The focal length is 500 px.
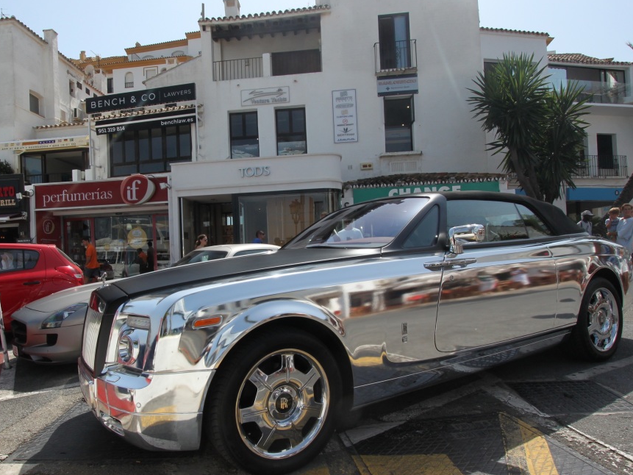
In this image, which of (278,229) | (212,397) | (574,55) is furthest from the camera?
(574,55)

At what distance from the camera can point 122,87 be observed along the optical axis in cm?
3179

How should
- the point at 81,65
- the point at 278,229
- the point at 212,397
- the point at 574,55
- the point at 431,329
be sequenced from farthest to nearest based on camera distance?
the point at 81,65 > the point at 574,55 > the point at 278,229 > the point at 431,329 > the point at 212,397

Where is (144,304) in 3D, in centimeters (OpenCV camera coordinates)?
(-90, 35, 251)

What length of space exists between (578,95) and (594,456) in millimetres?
16876

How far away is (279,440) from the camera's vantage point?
265 centimetres

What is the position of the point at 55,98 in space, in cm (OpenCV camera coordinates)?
(-1204, -640, 2218)

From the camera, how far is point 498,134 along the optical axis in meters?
17.4

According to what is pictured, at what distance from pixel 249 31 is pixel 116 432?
18.3 metres

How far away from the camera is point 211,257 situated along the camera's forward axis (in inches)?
279

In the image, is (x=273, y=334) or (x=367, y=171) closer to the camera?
(x=273, y=334)

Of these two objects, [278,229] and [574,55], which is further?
[574,55]

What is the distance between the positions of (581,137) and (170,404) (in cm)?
1776

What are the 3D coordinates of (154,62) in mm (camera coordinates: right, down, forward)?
(-12499, -13428, 37835)

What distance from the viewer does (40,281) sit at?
674 centimetres

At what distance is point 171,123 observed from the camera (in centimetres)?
1776

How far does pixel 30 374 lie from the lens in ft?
16.6

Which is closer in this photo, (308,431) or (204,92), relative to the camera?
(308,431)

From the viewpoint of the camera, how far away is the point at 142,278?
296 cm

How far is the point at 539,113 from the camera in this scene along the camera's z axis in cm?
1641

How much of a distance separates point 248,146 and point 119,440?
50.3 feet

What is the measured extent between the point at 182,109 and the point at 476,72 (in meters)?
10.4

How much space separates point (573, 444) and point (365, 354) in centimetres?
132
